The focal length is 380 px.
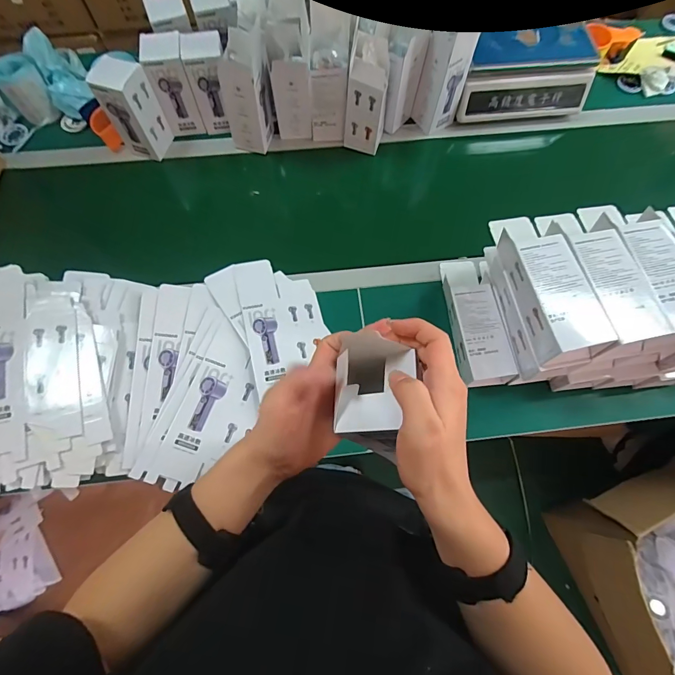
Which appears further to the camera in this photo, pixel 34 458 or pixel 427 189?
pixel 427 189

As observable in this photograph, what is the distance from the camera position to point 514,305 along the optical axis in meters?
0.57

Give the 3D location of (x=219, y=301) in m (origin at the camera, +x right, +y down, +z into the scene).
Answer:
(-0.211, -0.064, 0.675)

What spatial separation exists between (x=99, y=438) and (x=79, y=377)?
0.325 ft

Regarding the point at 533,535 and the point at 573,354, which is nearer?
the point at 573,354

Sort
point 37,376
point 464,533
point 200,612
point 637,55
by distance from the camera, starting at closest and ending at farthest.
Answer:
point 464,533 → point 200,612 → point 37,376 → point 637,55

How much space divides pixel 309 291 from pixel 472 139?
1.866 feet

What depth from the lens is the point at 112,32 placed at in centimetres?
122.8

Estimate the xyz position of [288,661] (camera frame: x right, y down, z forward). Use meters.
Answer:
(-0.039, 0.256, 0.299)

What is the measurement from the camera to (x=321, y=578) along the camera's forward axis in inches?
13.12

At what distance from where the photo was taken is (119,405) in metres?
0.58

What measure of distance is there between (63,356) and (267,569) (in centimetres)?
45.8

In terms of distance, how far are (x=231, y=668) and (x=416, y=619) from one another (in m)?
0.15

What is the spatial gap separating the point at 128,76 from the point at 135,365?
1.648 feet

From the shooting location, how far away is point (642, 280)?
49.8cm

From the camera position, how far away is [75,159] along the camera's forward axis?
0.82m

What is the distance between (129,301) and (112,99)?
1.198ft

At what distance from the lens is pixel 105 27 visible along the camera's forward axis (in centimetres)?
120.4

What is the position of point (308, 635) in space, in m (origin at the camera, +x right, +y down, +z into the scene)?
(-0.024, 0.242, 0.306)

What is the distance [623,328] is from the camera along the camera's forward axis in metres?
0.47

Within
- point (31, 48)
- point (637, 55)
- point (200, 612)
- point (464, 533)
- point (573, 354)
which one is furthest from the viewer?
point (637, 55)

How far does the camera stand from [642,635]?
2.847 feet
